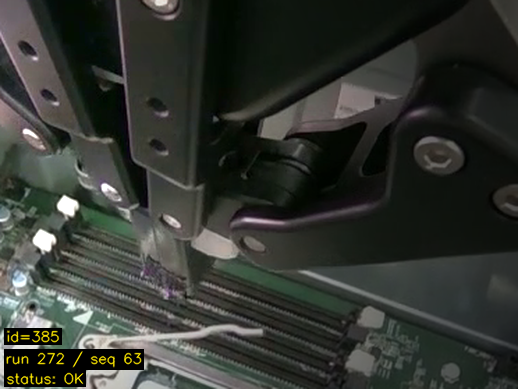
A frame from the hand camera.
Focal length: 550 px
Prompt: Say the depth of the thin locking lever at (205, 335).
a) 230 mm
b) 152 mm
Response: a

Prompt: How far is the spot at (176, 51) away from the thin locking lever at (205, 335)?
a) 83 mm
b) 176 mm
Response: b

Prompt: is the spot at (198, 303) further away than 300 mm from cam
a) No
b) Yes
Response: a

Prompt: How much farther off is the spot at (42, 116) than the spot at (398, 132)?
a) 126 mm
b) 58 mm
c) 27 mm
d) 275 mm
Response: c

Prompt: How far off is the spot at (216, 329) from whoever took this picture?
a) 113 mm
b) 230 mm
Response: b

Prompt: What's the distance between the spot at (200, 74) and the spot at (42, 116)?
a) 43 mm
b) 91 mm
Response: a

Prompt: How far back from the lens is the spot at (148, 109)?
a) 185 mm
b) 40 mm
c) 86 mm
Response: c

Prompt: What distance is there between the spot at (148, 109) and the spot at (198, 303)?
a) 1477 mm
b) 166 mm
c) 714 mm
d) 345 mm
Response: b

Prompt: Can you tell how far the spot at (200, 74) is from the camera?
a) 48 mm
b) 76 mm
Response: b

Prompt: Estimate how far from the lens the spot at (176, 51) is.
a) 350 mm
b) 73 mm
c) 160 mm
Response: b

